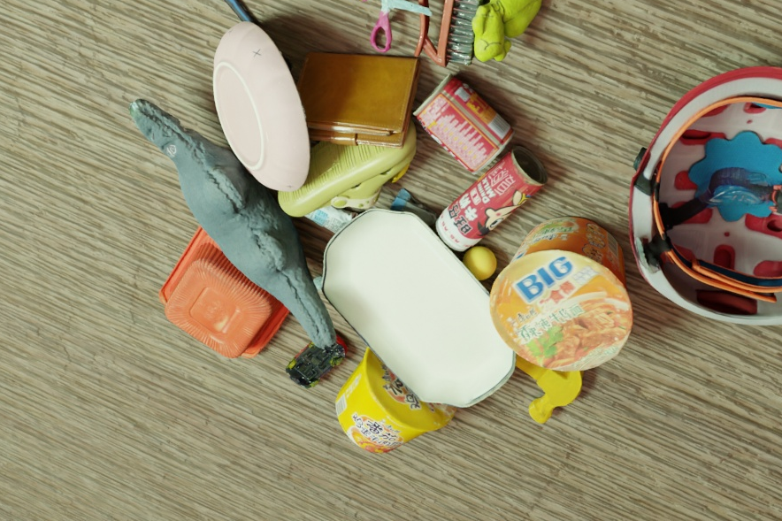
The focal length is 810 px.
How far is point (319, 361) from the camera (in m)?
1.091
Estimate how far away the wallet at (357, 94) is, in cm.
87.7
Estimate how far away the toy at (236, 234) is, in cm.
96.6
